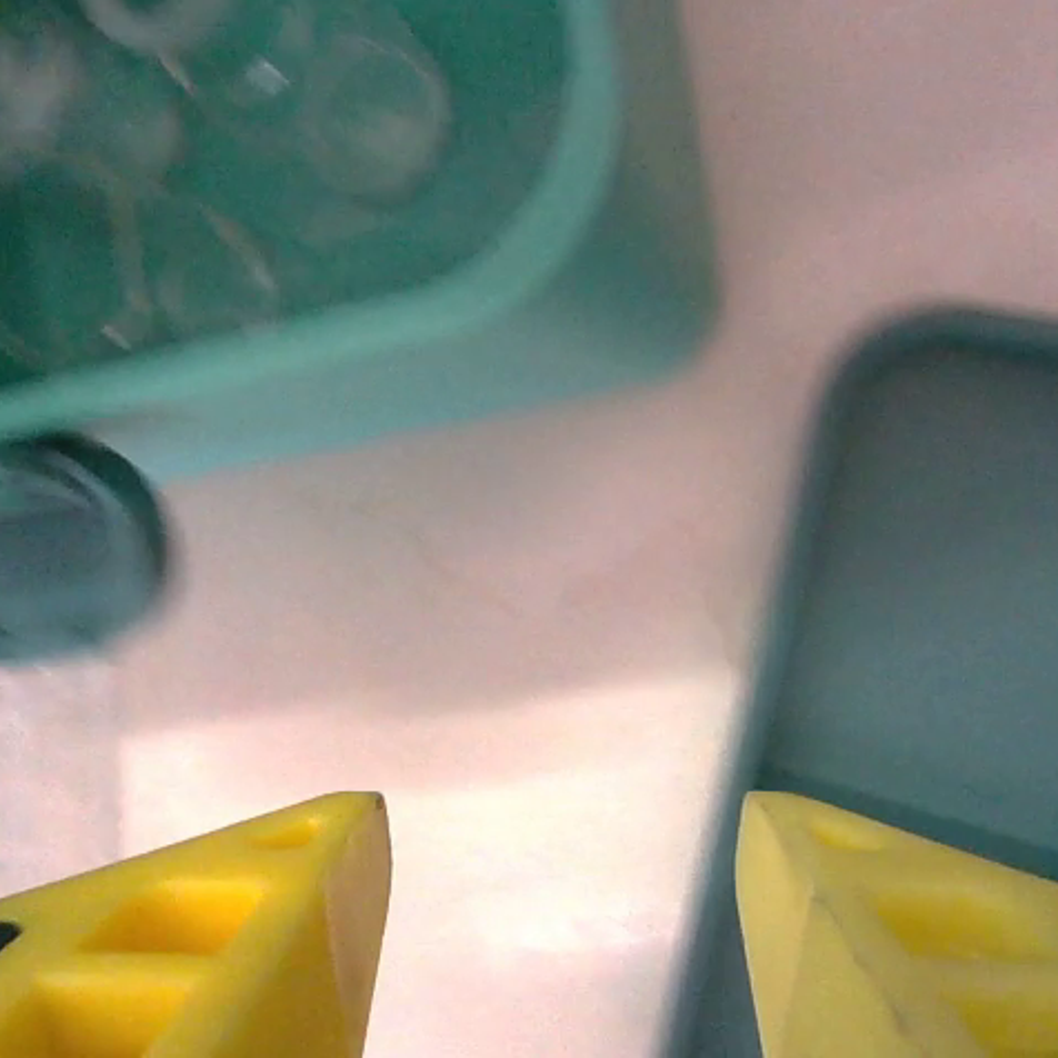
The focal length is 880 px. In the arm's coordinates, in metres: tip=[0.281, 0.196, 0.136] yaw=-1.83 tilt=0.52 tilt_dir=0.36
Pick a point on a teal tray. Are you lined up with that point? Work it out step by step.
Teal tray: pixel (1019, 614)
Going straight down, the gripper lands at: (722, 640)
Error right in the image ≈ 0.064 m
Error up in the image ≈ 0.010 m
Image right, in the arm's axes = (cos(yaw), sin(yaw)) = (cos(-1.83), sin(-1.83)) = (-0.256, -0.967)
Image up, in the arm's axes = (-sin(yaw), cos(yaw)) = (0.967, -0.256)
Move = error right × image right + error up × image up = 0.064 × (-0.256, -0.967) + 0.010 × (0.967, -0.256) = (-0.007, -0.064) m
Target = tip + move = (0.281, 0.196) + (-0.007, -0.064) = (0.274, 0.132) m
Distance to move = √((-0.007)² + (-0.064)²) = 0.064 m
Lined up (within 0.02 m)? 0.064 ≥ 0.02, so no
